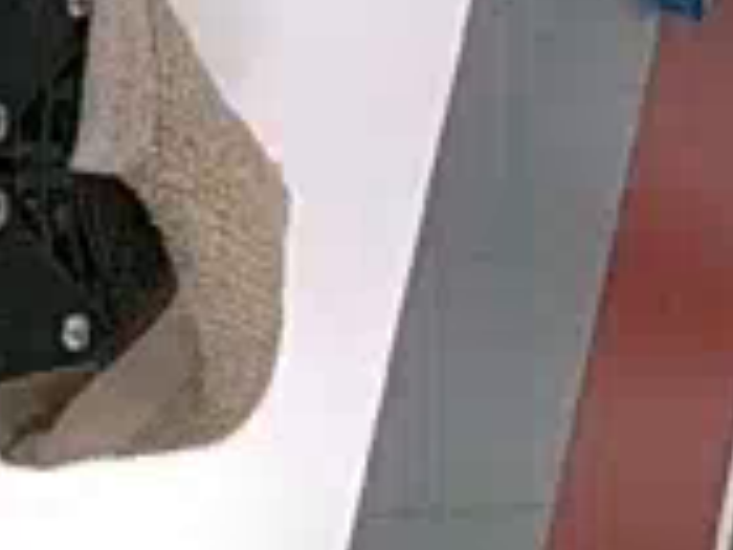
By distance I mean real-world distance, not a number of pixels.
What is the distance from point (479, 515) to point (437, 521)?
0.412ft

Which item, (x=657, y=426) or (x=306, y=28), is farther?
(x=657, y=426)

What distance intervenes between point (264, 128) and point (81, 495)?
0.503 ft

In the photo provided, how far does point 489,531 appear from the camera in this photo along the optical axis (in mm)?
2096

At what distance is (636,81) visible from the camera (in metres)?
2.212

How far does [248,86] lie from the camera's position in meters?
0.465

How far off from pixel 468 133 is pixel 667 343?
0.907 meters

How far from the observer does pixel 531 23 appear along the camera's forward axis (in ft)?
6.326

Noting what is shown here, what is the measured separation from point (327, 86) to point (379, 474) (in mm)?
1404

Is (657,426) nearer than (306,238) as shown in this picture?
No

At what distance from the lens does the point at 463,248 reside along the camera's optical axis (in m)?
1.898

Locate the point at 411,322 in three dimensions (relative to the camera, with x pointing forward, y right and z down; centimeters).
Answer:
(183.3, 7.6, 7.3)

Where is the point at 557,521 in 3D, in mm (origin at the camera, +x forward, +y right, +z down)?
(2272, 382, 485)

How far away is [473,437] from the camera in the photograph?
2009mm

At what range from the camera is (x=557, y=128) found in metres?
2.038

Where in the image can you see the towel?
[201,243]

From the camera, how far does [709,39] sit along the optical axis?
7.921ft
